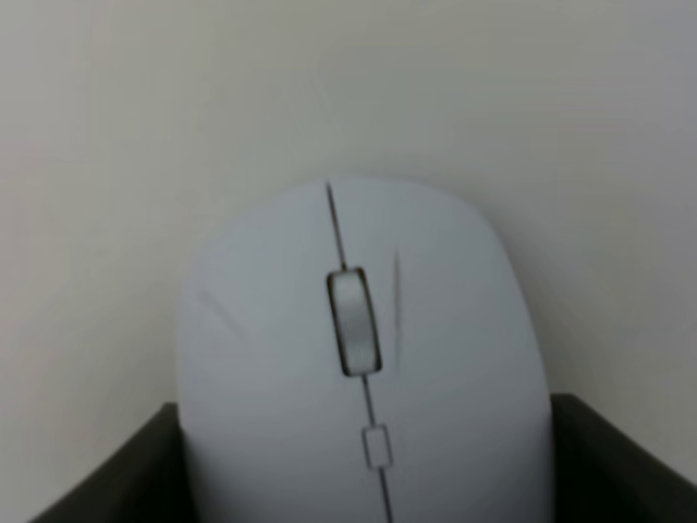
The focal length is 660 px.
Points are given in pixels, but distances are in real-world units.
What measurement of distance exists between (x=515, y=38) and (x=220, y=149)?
57 millimetres

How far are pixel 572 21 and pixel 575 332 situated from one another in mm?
61

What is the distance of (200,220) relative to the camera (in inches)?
4.82

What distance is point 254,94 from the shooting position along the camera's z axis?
0.389ft

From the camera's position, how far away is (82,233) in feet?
0.395

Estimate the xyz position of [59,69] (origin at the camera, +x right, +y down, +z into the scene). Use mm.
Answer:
(-50, -33, 115)

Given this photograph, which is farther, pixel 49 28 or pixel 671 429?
pixel 671 429

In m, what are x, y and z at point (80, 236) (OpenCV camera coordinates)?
(-0.049, -0.005, 0.121)

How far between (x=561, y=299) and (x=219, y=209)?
0.070 meters

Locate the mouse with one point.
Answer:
[436,361]

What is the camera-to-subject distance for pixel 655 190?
5.17 inches

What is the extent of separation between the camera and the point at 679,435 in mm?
147

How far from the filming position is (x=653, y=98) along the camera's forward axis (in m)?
0.127

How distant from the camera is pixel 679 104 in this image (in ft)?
0.419

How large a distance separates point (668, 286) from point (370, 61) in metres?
0.076

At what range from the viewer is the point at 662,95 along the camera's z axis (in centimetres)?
12.7
